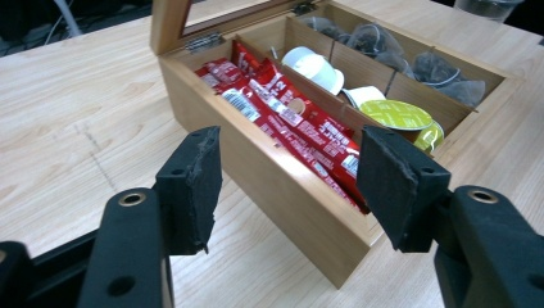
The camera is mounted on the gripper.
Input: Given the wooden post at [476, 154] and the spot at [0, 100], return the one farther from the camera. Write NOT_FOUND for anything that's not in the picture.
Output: NOT_FOUND
Input: Let me know the depth of the box at [289, 193]. In m, please. Write NOT_FOUND for anything that's not in the picture.
Output: 0.176 m
Input: Which is at a greater distance from the camera, the spot at [279, 282] or the spot at [96, 27]?
Output: the spot at [96, 27]
Input: Checking: how far is the spot at [248, 236] from my camera right now? In m, please.
Output: 0.214 m
